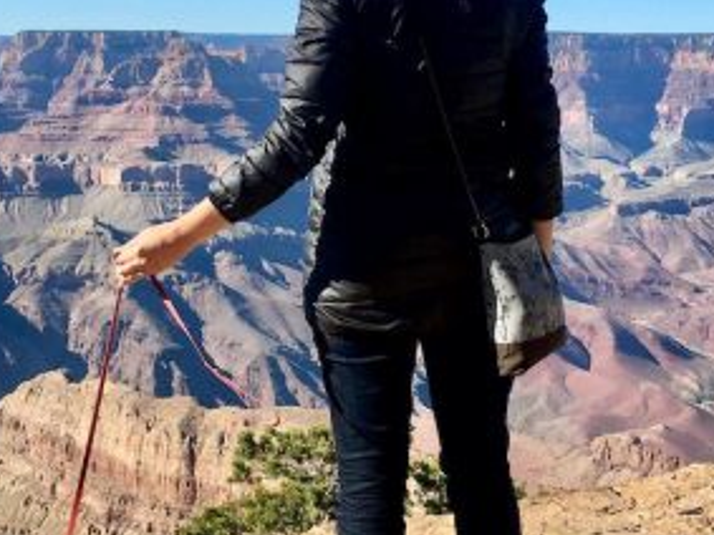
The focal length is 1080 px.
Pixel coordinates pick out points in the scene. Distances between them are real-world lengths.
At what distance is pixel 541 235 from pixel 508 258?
31 centimetres

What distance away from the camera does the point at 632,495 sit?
8.37 metres

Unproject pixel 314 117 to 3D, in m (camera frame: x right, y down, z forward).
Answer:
(-0.13, -0.47, 3.34)

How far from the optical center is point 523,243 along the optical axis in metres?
3.60

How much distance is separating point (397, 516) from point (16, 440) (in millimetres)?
62395

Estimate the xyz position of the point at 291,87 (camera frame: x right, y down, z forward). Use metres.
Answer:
(-0.21, -0.56, 3.36)

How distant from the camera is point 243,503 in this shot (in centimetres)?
1700

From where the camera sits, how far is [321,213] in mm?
3634

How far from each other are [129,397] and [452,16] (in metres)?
57.9

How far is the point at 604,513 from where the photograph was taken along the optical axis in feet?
25.5

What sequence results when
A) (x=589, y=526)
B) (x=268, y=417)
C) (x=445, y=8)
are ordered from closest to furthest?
(x=445, y=8), (x=589, y=526), (x=268, y=417)

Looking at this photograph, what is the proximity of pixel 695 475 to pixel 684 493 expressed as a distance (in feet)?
2.42

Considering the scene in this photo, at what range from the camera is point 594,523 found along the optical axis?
24.4 feet

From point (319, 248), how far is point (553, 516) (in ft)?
15.5

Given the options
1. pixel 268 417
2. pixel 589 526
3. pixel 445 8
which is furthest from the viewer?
pixel 268 417

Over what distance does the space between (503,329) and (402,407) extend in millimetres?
478

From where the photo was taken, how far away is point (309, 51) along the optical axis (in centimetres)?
333

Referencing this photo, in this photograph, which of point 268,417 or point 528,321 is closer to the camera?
point 528,321

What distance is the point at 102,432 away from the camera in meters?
56.9

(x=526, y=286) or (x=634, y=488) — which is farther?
(x=634, y=488)

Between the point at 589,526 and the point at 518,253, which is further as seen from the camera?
the point at 589,526

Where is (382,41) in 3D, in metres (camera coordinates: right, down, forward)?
(0.08, -0.71, 3.38)

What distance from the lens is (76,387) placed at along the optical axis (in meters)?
63.5
